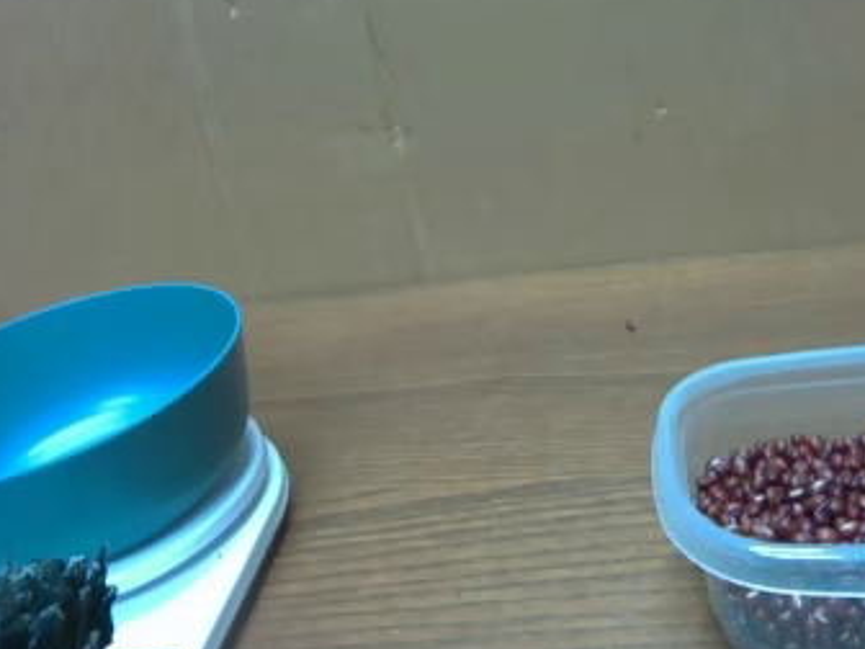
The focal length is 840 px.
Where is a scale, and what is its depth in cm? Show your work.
Position in the image: (189, 575)
Edges: (110, 564), (230, 622)
Span in the image = √((230 − 110)² + (622 − 564)²) = 133 px
Physical span ≈ 5.6 cm
Distance = focal length × physical span / span in the image = 840 × 5.6 / 133 = 35.4 cm
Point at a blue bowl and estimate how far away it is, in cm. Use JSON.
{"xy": [114, 459], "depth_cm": 31.3}
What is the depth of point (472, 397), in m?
0.491
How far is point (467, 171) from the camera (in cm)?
61.6
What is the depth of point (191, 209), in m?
0.654
